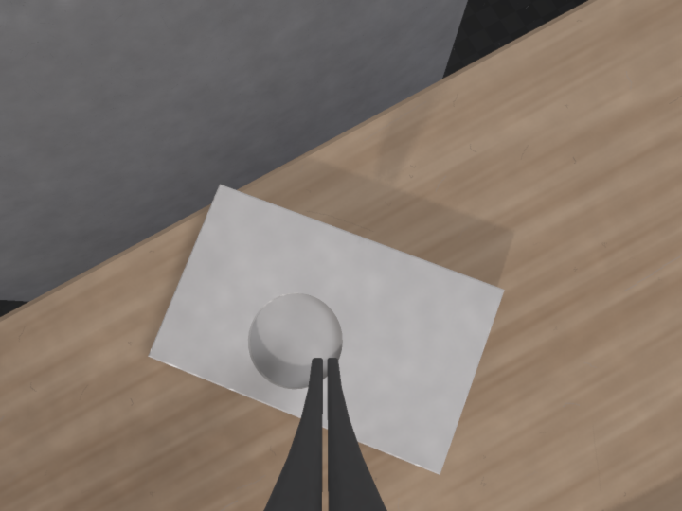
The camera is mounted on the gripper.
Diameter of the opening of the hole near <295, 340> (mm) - 27 mm
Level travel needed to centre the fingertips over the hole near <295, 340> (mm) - 11 mm
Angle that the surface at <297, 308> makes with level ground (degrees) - 0 degrees
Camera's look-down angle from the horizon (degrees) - 82 degrees
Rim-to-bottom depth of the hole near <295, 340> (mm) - 4 mm
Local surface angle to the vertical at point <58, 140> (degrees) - 0 degrees
